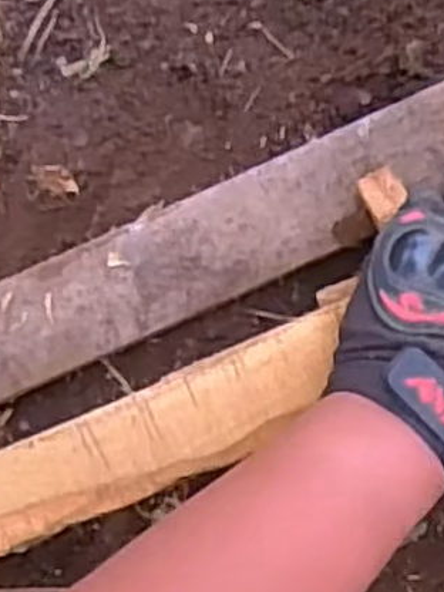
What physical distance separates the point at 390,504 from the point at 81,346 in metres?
0.261

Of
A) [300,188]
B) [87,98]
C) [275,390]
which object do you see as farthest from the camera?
[87,98]

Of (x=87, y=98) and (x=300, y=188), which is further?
(x=87, y=98)

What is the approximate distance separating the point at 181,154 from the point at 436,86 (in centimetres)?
15.2

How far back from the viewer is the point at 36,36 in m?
0.620

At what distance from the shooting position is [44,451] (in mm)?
454

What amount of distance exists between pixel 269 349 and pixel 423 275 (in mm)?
83

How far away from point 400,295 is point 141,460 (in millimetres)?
144

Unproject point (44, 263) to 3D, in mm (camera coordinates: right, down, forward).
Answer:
(-101, -17, 572)

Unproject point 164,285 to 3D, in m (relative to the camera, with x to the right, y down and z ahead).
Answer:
(-0.032, -0.005, 0.555)

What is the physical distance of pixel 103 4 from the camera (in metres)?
0.618

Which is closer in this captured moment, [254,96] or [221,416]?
[221,416]

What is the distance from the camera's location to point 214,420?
44.5 centimetres

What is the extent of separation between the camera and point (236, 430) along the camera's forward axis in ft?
1.457

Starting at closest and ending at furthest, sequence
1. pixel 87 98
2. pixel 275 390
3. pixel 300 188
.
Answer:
pixel 275 390 < pixel 300 188 < pixel 87 98

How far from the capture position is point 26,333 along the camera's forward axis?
56.6cm

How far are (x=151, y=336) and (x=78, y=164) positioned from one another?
112mm

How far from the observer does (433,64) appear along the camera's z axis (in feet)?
1.852

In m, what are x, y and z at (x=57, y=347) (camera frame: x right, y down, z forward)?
(-0.093, 0.030, 0.564)

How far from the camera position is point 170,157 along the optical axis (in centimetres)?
58.2

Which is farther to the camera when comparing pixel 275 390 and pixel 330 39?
pixel 330 39

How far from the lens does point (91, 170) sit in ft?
1.918

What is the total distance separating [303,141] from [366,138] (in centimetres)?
4.1
